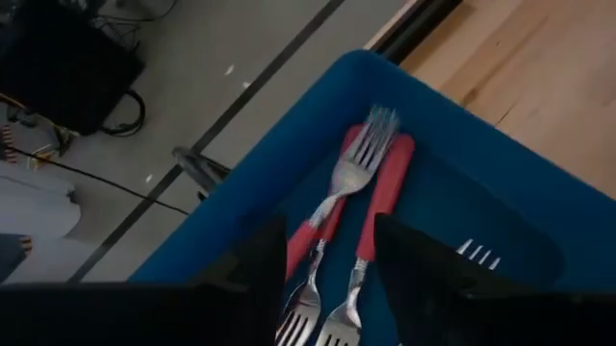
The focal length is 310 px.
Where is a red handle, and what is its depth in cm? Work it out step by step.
Location: (395, 164)
Opposite edges: (361, 257), (405, 134)
Apparent size = √((405 − 361)² + (257 − 134)²) = 131 px
Actual size ≈ 9.5 cm
Depth = focal length × actual size / apparent size = 310 × 9.5 / 131 = 22.5 cm
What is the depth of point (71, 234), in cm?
174.8
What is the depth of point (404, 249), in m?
0.08
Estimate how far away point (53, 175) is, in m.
2.02
